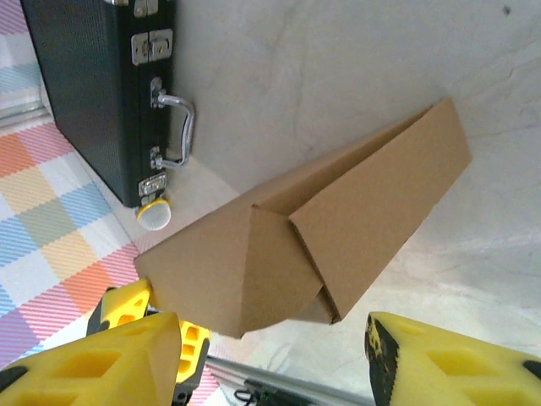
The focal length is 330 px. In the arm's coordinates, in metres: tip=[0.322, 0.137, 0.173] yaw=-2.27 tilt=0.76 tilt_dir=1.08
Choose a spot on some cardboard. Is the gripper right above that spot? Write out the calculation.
Cardboard: at (293, 249)
Going straight down, the gripper lands at: (327, 276)
Gap right in the picture ≈ -0.010 m
Gap up in the picture ≈ 0.010 m
Picture right, in the arm's axes = (cos(yaw), sin(yaw)) = (cos(-2.27), sin(-2.27)) = (-0.644, -0.765)
Picture up, in the arm's axes = (-sin(yaw), cos(yaw)) = (0.765, -0.644)
Move = gap right · picture right + gap up · picture up = -0.010 · (-0.644, -0.765) + 0.010 · (0.765, -0.644) = (0.014, 0.001) m
Target = tip + move = (0.322, 0.137) + (0.014, 0.001) = (0.336, 0.138) m
Length of the move = √(0.014² + 0.001²) = 0.014 m
Lined up (within 0.02 m)? 0.014 < 0.02, so yes
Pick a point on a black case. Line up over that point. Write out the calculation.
Black case: at (98, 90)
Going straight down, the gripper lands at: (327, 276)
Gap right in the picture ≈ -0.322 m
Gap up in the picture ≈ -0.010 m, after correcting for the viewing angle (in raw pixels, the point is above the landing spot)
Picture right, in the arm's axes = (cos(yaw), sin(yaw)) = (cos(-2.27), sin(-2.27)) = (-0.644, -0.765)
Picture up, in the arm's axes = (-sin(yaw), cos(yaw)) = (0.765, -0.644)
Move = gap right · picture right + gap up · picture up = -0.322 · (-0.644, -0.765) + (-0.010) · (0.765, -0.644) = (0.200, 0.253) m
Target = tip + move = (0.322, 0.137) + (0.200, 0.253) = (0.522, 0.390) m
Length of the move = √(0.200² + 0.253²) = 0.323 m
Lined up already (within 0.02 m)? 0.323 ≥ 0.02, so no
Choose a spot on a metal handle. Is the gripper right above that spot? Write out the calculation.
Metal handle: at (161, 99)
Going straight down, the gripper lands at: (327, 276)
Gap right in the picture ≈ -0.268 m
Gap up in the picture ≈ -0.017 m, after correcting for the viewing angle (in raw pixels, the point is above the landing spot)
Picture right, in the arm's axes = (cos(yaw), sin(yaw)) = (cos(-2.27), sin(-2.27)) = (-0.644, -0.765)
Picture up, in the arm's axes = (-sin(yaw), cos(yaw)) = (0.765, -0.644)
Move = gap right · picture right + gap up · picture up = -0.268 · (-0.644, -0.765) + (-0.017) · (0.765, -0.644) = (0.160, 0.216) m
Target = tip + move = (0.322, 0.137) + (0.160, 0.216) = (0.482, 0.353) m
Length of the move = √(0.160² + 0.216²) = 0.269 m
Lined up (within 0.02 m)? 0.269 ≥ 0.02, so no
